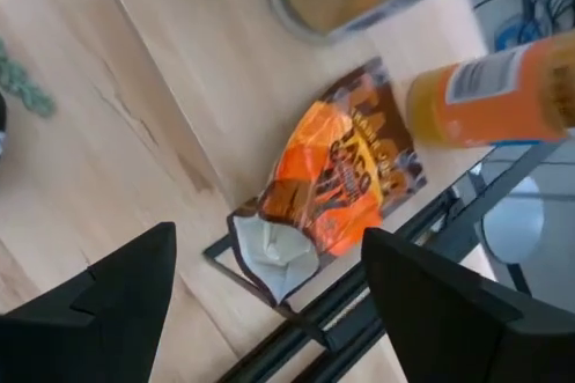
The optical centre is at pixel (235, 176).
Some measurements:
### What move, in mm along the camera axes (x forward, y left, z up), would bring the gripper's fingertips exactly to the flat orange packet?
(81, -42, 11)

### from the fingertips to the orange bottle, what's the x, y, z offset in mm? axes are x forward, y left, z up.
(51, -109, 54)

